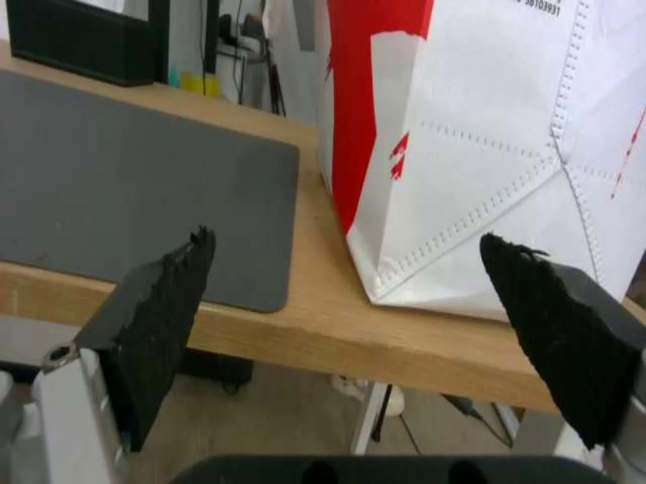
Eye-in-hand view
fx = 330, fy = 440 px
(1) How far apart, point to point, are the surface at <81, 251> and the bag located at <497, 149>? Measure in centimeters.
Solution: ~26.5 centimetres.
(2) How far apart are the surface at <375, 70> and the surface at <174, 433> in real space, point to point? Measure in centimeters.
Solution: ~102.8 centimetres.
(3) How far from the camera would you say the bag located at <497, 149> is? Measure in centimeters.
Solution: ~20.0 centimetres.
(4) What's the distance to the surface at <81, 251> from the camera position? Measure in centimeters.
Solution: ~20.5 centimetres.
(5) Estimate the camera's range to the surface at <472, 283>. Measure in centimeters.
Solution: ~21.7 centimetres.
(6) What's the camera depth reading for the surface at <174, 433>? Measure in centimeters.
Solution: ~96.2 centimetres.
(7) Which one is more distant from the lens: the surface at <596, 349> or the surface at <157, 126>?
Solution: The surface at <157, 126>.
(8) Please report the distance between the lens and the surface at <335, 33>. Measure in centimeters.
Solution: ~24.8 centimetres.
